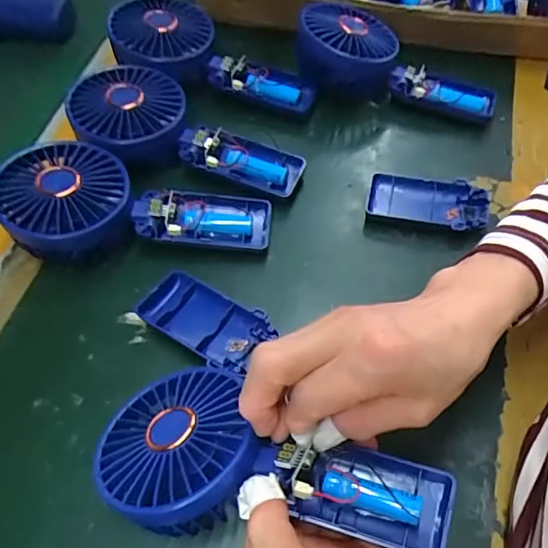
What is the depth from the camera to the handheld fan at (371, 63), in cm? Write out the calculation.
Edges: (298, 46), (494, 95)
Physical span across the line of sight ≈ 17.9 cm
Span in pixels = √((494 - 298)² + (95 - 46)²) = 202 px
Focal length ≈ 500 px
Depth = focal length · physical span / span in pixels = 500 · 17.9 / 202 = 44.3 cm
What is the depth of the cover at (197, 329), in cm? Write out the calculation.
Edges: (141, 300), (247, 365)
Physical span across the line of sight ≈ 8.4 cm
Span in pixels = √((247 - 141)² + (365 - 300)²) = 124 px
Depth = focal length · physical span / span in pixels = 500 · 8.4 / 124 = 33.9 cm
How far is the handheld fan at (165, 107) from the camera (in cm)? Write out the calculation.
Edges: (77, 83), (291, 197)
Physical span across the line of sight ≈ 19.2 cm
Span in pixels = √((291 - 77)² + (197 - 83)²) = 242 px
Depth = focal length · physical span / span in pixels = 500 · 19.2 / 242 = 39.7 cm
